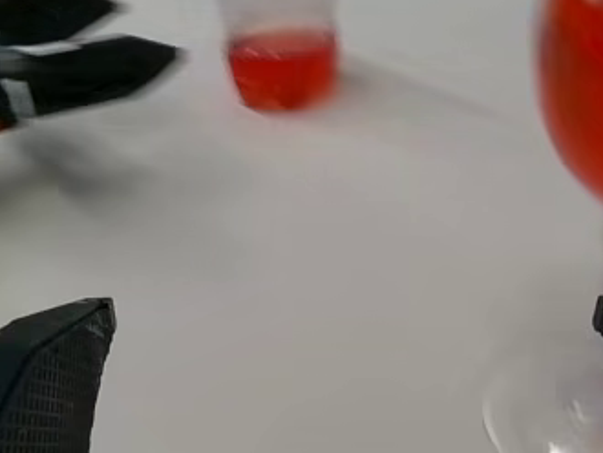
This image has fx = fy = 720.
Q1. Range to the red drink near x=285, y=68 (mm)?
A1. Maybe 373 millimeters.

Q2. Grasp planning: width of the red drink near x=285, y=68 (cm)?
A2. 5.5 centimeters, roughly.

